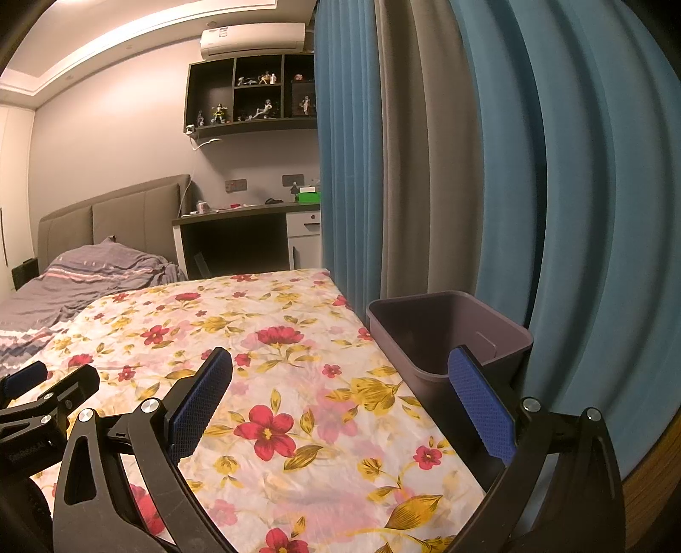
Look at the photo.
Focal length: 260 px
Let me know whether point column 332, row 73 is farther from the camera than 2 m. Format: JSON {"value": false}
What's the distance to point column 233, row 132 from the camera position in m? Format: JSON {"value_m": 1.671}
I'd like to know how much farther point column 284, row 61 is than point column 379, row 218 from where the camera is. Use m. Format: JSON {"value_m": 0.711}
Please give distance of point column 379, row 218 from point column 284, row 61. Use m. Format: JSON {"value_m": 1.677}
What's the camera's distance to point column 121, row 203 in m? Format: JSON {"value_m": 1.453}
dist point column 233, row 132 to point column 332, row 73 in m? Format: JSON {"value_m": 1.027}
